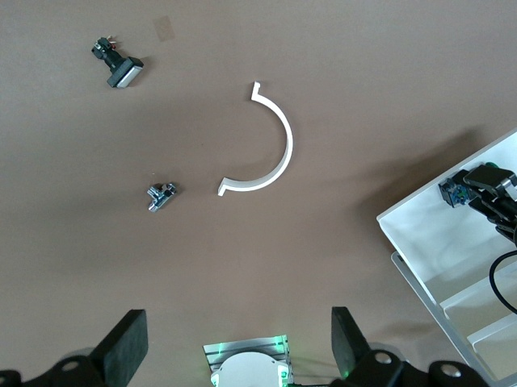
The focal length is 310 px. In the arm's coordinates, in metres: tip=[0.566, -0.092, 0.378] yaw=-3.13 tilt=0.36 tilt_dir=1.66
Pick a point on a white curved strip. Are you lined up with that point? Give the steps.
White curved strip: at (230, 185)
Going straight down, the gripper lands at: (246, 133)
Error right in the picture ≈ -0.030 m
Error up in the picture ≈ -0.085 m
Picture right, in the arm's axes = (cos(yaw), sin(yaw)) = (cos(-3.13), sin(-3.13)) = (-1.000, -0.012)
Picture up, in the arm's axes = (-sin(yaw), cos(yaw)) = (0.012, -1.000)
Move = error right * picture right + error up * picture up = -0.030 * (-1.000, -0.012) + (-0.085) * (0.012, -1.000) = (0.029, 0.085) m
New position = tip + move = (0.566, -0.092) + (0.029, 0.085) = (0.595, -0.007) m
Distance to move = sqrt(0.029^2 + 0.085^2) = 0.090 m
Lined up (within 0.02 m)? 0.090 >= 0.02, so no
